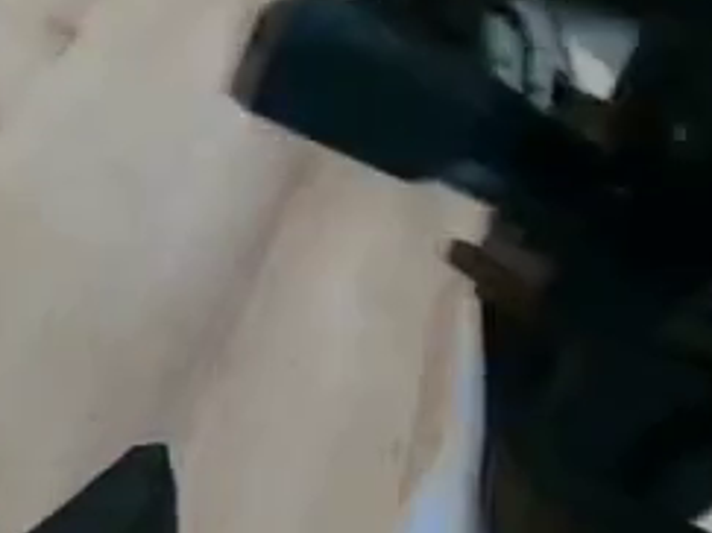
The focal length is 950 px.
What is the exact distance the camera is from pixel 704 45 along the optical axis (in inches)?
6.09

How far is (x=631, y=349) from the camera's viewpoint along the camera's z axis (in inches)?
6.50

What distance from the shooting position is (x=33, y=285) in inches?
13.71

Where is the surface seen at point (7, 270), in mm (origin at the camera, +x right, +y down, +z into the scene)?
(-130, 1, 344)

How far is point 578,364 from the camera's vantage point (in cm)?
16.7

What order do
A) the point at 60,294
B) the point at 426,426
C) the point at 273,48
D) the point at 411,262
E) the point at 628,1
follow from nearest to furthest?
the point at 273,48 < the point at 628,1 < the point at 60,294 < the point at 426,426 < the point at 411,262

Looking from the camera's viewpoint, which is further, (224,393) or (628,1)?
(224,393)

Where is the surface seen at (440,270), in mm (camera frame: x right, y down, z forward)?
(43, 3, 516)

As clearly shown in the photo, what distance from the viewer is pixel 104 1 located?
1.551 feet

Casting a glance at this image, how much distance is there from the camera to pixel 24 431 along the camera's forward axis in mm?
311

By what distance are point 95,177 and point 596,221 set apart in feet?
0.920

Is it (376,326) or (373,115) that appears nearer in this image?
(373,115)

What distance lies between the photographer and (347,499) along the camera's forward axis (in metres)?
0.384

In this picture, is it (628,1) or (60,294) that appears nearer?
(628,1)

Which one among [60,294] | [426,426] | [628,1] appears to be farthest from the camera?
[426,426]

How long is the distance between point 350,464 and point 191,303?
0.094 m

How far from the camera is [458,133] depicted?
0.154m

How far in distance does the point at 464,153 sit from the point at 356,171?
36.6 cm

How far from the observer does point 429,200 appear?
1.800 feet

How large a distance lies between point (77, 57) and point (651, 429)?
13.45 inches

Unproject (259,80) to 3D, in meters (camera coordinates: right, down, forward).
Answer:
(-0.014, -0.026, 0.138)

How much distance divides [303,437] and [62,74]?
19.5 cm
